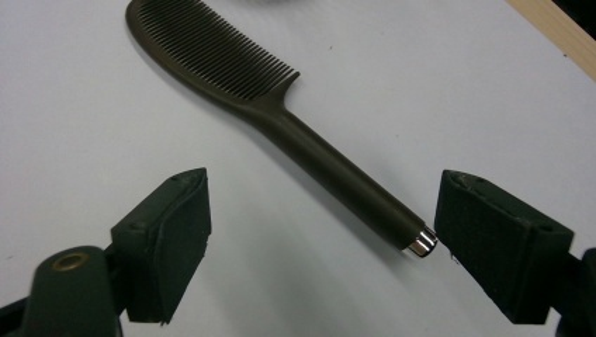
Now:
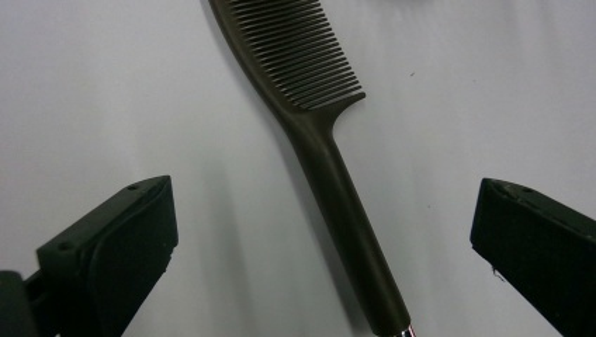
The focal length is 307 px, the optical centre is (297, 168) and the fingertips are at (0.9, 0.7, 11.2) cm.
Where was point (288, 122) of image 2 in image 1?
[245, 111]
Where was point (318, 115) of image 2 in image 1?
[267, 97]
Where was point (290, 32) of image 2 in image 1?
[208, 44]
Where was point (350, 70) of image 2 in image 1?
[276, 59]
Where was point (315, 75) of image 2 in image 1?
[249, 71]
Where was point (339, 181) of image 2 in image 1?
[310, 140]
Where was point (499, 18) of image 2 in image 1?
out of view
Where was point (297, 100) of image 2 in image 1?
[243, 93]
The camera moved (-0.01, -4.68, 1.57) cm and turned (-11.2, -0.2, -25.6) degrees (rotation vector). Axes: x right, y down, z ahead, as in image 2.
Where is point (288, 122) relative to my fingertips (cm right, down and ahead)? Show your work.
Match in image 1: (245, 111)
Lens distortion: small
With the camera's turn undone = (245, 111) rotated by (11.2, 0.2, 25.6) degrees = (288, 30)
Disparity in y = 30 - 122 = -92 px
Pixels from centre = 30 - 168 = -138 px
Depth = (focal length * move down - pixels from centre * move ahead) / disparity = (307 * (-4.68) - (-138) * 1.57) / (-92) = (-1436.76 - (-216.66)) / (-92) = -1220.1 / (-92) = 13.3 cm
Right of the camera = (x - centre x) * depth / focal length = (288 - 297) * 13.3 / 307 = -0.4 cm
Down from the camera = (y - centre y) * depth / focal length = (122 - 168) * 13.3 / 307 = -2.0 cm
From the fingertips = (right, down, depth) - fingertips = (-0.4, -2.0, 13.3) - (0.9, 0.7, 11.2) = (-1.3, -2.7, 2.1) cm
Would closing now pinch that exact spot? no
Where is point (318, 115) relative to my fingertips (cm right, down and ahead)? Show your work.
Match in image 1: (267, 97)
Lens distortion: small
With the camera's turn undone = (267, 97) rotated by (11.2, 0.2, 25.6) degrees = (316, 26)
Disparity in y = 26 - 115 = -89 px
Pixels from centre = 26 - 168 = -142 px
Depth = (focal length * move down - pixels from centre * move ahead) / disparity = (307 * (-4.68) - (-142) * 1.57) / (-89) = (-1436.76 - (-222.94)) / (-89) = -1213.82 / (-89) = 13.6 cm
Right of the camera = (x - centre x) * depth / focal length = (318 - 297) * 13.6 / 307 = 0.9 cm
Down from the camera = (y - centre y) * depth / focal length = (115 - 168) * 13.6 / 307 = -2.3 cm
From the fingertips = (right, down, depth) - fingertips = (0.9, -2.3, 13.6) - (0.9, 0.7, 11.2) = (0.0, -3.0, 2.4) cm
Would closing now pinch that exact spot? no
